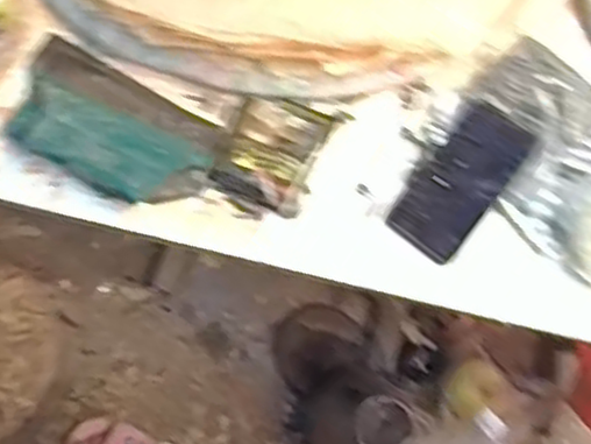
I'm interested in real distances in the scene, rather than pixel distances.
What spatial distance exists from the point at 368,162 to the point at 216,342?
26.94 inches

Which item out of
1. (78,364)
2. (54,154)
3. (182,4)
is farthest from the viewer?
(78,364)

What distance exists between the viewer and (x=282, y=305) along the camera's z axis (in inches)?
55.87

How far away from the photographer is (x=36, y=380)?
1.118m

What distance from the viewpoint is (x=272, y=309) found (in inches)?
55.76

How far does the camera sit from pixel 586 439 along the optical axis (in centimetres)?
148.0

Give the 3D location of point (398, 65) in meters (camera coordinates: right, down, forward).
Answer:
(0.102, -0.156, 0.820)

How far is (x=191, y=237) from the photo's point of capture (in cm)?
75.7

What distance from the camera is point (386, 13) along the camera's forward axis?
0.854 meters

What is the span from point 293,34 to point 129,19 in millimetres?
168

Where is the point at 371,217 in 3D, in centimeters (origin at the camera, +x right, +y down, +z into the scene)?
(6.9, -0.6, 78.3)

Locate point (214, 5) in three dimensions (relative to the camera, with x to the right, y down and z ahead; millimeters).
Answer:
(-83, -224, 824)

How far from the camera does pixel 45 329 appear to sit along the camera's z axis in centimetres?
113.1

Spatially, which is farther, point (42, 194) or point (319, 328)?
point (319, 328)

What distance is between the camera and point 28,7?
0.807m

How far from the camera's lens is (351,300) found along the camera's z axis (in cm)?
143.6

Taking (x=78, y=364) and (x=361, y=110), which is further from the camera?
(x=78, y=364)

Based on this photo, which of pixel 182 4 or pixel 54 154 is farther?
pixel 182 4

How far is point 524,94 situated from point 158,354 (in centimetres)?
79.9

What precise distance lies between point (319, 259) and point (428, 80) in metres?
0.219

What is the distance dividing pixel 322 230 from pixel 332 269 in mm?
37

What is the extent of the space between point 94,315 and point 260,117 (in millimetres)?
700

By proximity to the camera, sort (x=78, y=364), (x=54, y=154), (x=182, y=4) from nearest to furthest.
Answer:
(x=54, y=154)
(x=182, y=4)
(x=78, y=364)
